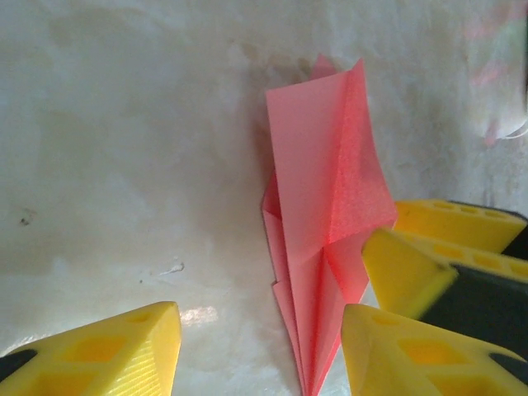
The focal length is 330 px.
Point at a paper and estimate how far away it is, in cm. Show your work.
Location: (327, 197)
Opposite edges: (267, 232), (396, 215)
Apparent size = √((396 - 267)² + (232 - 215)²) = 130 px
True size ≈ 6.9 cm
Depth = focal length · true size / apparent size = 330 · 6.9 / 130 = 17.5 cm
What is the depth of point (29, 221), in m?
0.102
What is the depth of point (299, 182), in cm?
16.4
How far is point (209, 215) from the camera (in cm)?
14.5
